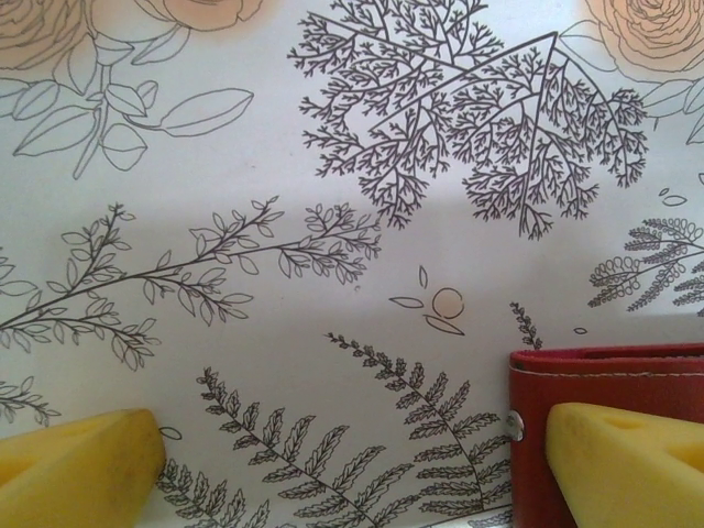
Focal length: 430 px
Q: How should I move, left or right, to get my gripper in line with the card holder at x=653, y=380?
A: Right
Q: Per the end effector's camera, does it need to go up or down to point at the card holder?
A: Up
Q: How far into the scene is the card holder, counting from the camera?
A: ~9.0 centimetres
